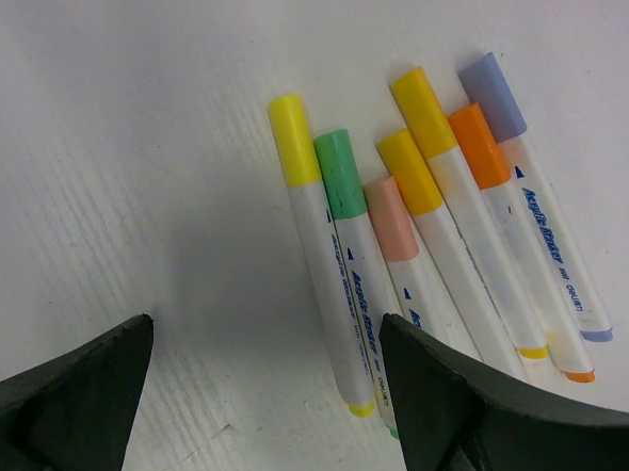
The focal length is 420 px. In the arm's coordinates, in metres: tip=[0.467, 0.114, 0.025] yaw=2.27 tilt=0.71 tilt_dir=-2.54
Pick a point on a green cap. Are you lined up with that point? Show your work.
Green cap: at (338, 171)
Going straight down, the gripper lands at: (270, 318)
Gap right in the image ~ 0.024 m
Gap up in the image ~ 0.055 m
Image right, in the arm's axes = (cos(yaw), sin(yaw)) = (cos(2.27), sin(2.27)) = (-0.644, 0.765)
Image up, in the arm's axes = (-sin(yaw), cos(yaw)) = (-0.765, -0.644)
Move = gap right * image right + gap up * image up = 0.024 * (-0.644, 0.765) + 0.055 * (-0.765, -0.644) = (-0.058, -0.017) m
New position = tip + move = (0.467, 0.114) + (-0.058, -0.017) = (0.409, 0.097) m
Distance to move = sqrt((-0.058)**2 + (-0.017)**2) = 0.060 m
Lined up (within 0.02 m)? 0.060 >= 0.02, so no
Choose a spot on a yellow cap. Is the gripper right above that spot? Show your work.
Yellow cap: at (291, 132)
Going straight down, the gripper lands at: (270, 318)
Gap right in the image ~ 0.008 m
Gap up in the image ~ 0.068 m
Image right, in the arm's axes = (cos(yaw), sin(yaw)) = (cos(2.27), sin(2.27)) = (-0.644, 0.765)
Image up, in the arm's axes = (-sin(yaw), cos(yaw)) = (-0.765, -0.644)
Move = gap right * image right + gap up * image up = 0.008 * (-0.644, 0.765) + 0.068 * (-0.765, -0.644) = (-0.057, -0.038) m
New position = tip + move = (0.467, 0.114) + (-0.057, -0.038) = (0.410, 0.076) m
Distance to move = sqrt((-0.057)**2 + (-0.038)**2) = 0.069 m
Lined up (within 0.02 m)? 0.069 >= 0.02, so no
